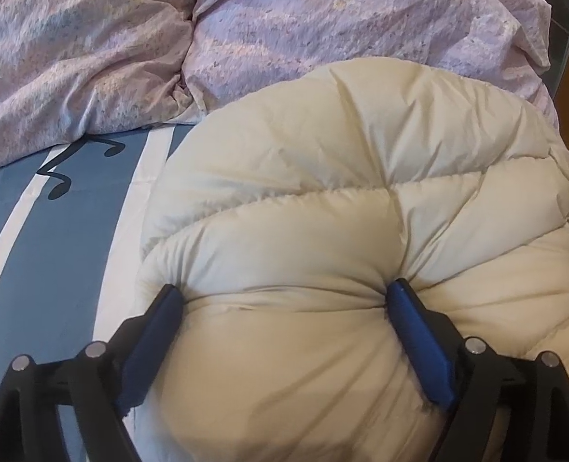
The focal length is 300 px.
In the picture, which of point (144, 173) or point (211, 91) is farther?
point (211, 91)

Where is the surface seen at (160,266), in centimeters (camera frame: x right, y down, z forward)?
(-4.7, 1.4, 10.6)

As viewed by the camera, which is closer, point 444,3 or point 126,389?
point 126,389

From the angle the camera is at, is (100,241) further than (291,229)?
Yes

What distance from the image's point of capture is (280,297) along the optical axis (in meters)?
0.097

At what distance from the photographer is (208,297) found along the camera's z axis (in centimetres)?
10.3

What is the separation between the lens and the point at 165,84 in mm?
271

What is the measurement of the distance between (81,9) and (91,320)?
0.291 meters

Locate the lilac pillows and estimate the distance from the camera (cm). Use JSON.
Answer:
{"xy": [94, 33], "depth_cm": 21.1}

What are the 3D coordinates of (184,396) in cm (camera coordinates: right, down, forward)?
(-3.2, 5.3, 8.0)

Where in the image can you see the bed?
(22, 245)

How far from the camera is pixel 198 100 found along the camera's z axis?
279mm

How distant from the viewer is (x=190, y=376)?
85 mm

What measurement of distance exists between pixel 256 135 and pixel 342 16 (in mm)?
218

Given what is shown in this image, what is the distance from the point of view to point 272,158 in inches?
3.93

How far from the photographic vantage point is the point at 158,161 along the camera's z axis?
24.3 centimetres

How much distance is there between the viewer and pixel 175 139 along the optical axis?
0.270 m

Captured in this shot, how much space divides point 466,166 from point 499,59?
0.267 meters

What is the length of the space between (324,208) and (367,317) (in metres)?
0.043
